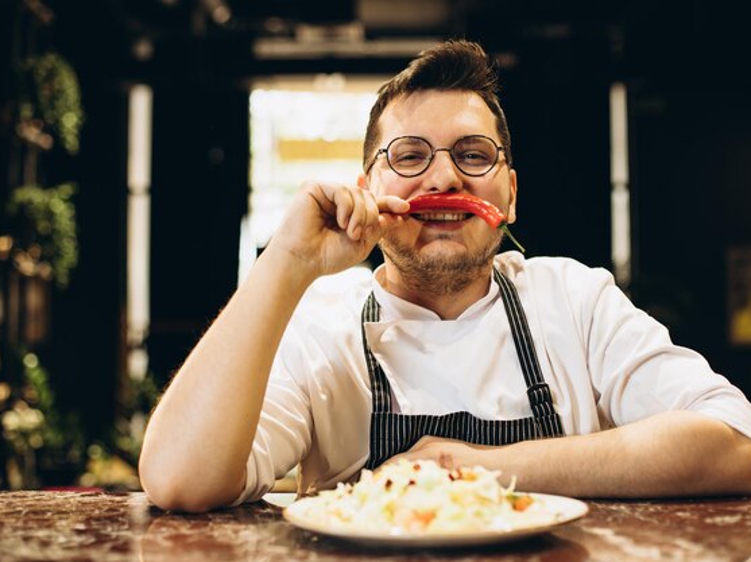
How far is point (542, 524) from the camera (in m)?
0.914
